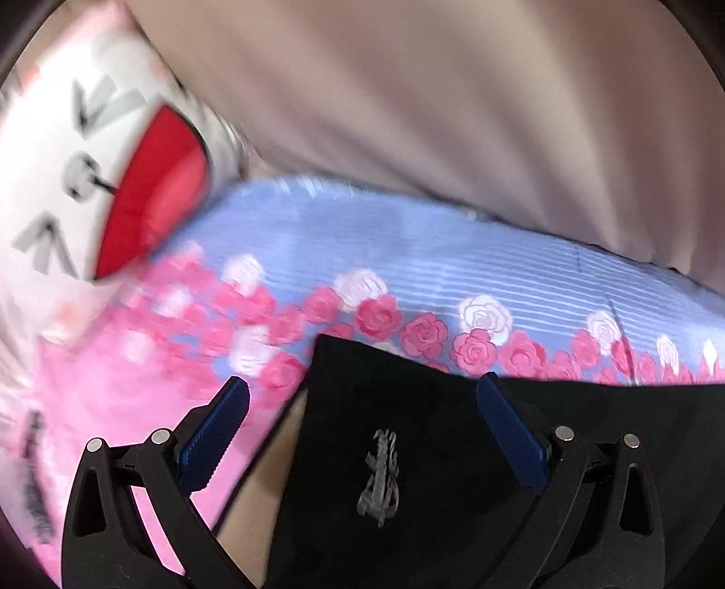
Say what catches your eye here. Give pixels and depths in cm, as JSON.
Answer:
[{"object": "black pants", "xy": [408, 407], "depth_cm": 13.8}, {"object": "grey emblem", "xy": [380, 475], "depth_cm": 11.8}, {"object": "white plush cushion", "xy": [150, 190], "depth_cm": 19.1}]

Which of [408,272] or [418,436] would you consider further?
[408,272]

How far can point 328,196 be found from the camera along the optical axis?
0.250m

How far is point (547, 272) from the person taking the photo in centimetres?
17.8

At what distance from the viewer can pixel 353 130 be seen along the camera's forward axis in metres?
0.174

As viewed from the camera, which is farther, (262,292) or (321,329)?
(262,292)

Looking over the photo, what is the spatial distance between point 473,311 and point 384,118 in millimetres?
138

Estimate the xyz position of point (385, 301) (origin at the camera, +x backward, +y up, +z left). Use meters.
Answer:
(-0.182, -0.004, -0.016)

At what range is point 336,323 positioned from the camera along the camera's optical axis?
0.576ft

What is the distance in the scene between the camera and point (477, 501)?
0.336ft

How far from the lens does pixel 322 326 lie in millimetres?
176

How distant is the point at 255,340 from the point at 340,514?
0.392 feet

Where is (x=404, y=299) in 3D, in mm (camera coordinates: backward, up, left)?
(-181, -3, -29)

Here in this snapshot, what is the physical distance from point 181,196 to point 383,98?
0.214 meters

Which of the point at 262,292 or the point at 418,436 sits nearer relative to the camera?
the point at 418,436

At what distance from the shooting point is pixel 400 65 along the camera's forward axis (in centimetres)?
11.3

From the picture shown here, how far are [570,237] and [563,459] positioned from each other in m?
0.203

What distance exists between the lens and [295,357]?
164 millimetres
